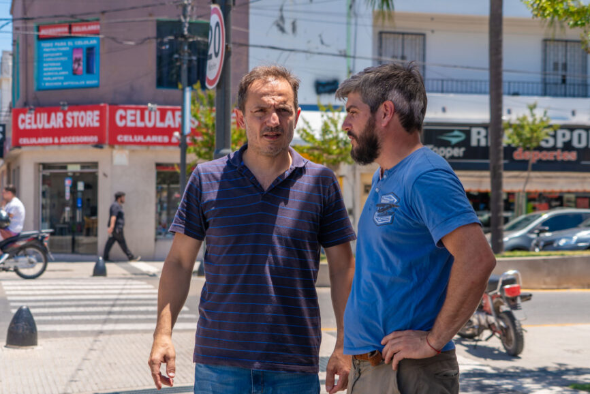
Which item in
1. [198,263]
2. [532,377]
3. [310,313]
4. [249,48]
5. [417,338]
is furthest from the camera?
[249,48]

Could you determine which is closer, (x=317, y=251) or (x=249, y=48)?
(x=317, y=251)

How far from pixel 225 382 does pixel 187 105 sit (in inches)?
715

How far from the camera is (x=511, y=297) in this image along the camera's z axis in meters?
8.84

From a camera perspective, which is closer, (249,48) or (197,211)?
(197,211)

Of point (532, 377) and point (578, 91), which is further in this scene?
point (578, 91)

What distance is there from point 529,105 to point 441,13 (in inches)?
166

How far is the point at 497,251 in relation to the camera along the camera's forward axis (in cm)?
1673

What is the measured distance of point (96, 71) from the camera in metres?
23.9

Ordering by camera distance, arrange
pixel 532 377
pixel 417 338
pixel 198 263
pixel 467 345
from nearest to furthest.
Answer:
pixel 417 338 < pixel 532 377 < pixel 467 345 < pixel 198 263

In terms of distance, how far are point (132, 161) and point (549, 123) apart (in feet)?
44.3

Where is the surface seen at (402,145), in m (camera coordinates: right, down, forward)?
(0.40, -0.19, 2.85)

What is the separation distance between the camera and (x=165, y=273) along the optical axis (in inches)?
129

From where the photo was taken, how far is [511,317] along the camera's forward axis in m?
8.66

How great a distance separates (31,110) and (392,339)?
22976mm

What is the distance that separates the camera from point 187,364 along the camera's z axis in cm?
760

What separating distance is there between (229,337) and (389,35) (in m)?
23.9

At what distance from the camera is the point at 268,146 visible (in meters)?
3.19

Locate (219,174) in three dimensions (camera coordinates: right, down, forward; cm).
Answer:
(-32, -10, 324)

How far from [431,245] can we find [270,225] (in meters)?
0.73

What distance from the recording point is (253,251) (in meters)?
3.09

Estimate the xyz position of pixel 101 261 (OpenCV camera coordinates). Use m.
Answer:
(-4.36, 1.45, 17.31)

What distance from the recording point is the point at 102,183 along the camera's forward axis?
23.7 m
